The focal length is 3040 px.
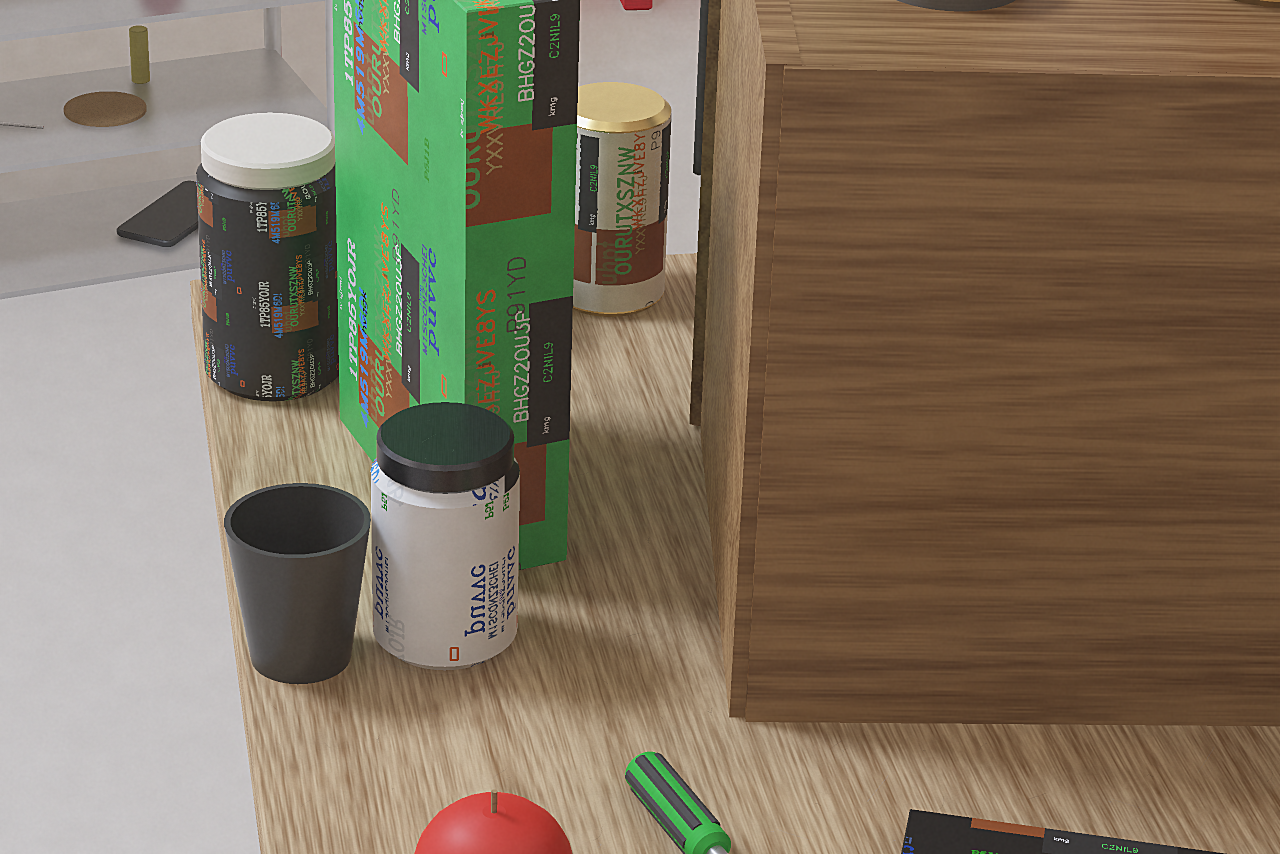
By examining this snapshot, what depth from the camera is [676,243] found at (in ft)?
11.62

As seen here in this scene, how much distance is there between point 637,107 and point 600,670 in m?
0.41

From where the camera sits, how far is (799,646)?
1383 mm

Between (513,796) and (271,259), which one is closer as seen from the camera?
(513,796)

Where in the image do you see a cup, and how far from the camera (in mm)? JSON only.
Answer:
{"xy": [298, 577], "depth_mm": 1379}

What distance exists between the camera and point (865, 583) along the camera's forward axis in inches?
53.86

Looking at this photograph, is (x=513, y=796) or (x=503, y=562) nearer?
(x=513, y=796)

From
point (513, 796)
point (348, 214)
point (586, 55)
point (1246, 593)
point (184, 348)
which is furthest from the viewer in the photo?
point (586, 55)

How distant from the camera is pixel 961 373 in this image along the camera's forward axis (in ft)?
4.32

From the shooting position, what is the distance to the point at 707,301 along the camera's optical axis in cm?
159.4

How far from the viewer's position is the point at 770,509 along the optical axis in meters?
1.35

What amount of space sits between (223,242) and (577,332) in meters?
0.23

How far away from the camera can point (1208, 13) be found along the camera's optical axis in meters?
1.31

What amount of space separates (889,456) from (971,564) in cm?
6.9

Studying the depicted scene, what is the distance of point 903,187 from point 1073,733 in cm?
28.9

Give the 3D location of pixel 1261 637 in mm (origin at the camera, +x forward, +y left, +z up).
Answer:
(1389, -284, -96)

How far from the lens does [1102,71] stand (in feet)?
4.11

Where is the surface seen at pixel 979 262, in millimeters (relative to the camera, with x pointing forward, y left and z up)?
(1291, -144, 70)
